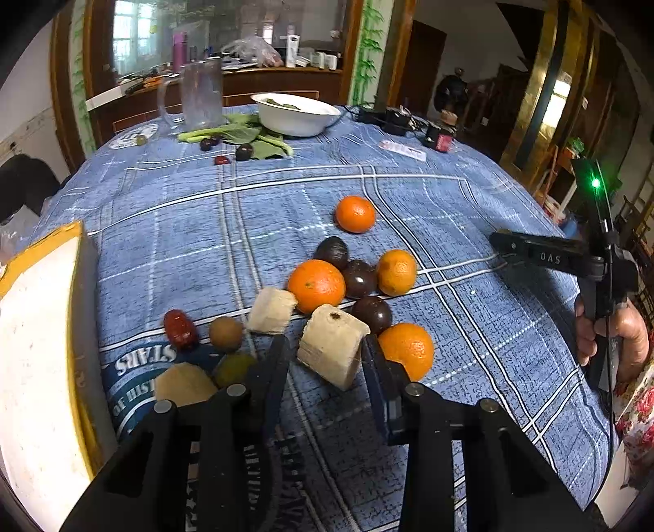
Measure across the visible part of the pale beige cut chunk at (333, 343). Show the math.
Actual size ≈ 3.5 cm
Endpoints: (318, 374), (349, 314)
Size in the image = √((349 − 318)² + (374 − 314)²) = 68 px
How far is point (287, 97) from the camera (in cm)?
38.3
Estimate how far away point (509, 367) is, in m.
0.15
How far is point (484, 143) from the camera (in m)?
2.47
